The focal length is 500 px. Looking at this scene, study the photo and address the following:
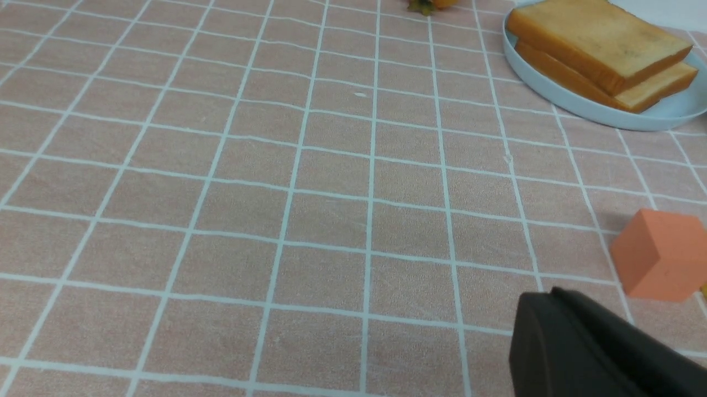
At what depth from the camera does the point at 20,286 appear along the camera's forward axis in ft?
0.763

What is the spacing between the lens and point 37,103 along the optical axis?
31.7 centimetres

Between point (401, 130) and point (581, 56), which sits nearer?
point (401, 130)

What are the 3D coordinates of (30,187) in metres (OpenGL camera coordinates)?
(-0.177, 0.009, -0.272)

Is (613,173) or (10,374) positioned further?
(613,173)

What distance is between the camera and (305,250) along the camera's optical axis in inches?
10.68

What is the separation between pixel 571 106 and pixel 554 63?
48 mm

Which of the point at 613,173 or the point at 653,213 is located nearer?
the point at 653,213

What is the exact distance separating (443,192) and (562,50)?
7.47 inches

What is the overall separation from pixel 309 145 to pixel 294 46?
12.3 cm

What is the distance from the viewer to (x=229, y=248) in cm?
26.5

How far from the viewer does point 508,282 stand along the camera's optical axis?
27.8 cm

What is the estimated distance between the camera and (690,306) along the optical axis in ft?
0.938

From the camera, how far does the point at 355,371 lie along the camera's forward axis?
0.230 m

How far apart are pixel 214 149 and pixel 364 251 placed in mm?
117

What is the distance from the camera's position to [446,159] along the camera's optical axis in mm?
341

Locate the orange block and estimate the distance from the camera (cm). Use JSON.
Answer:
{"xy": [660, 254], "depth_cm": 26.1}

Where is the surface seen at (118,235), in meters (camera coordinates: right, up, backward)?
(-0.123, -0.016, -0.260)
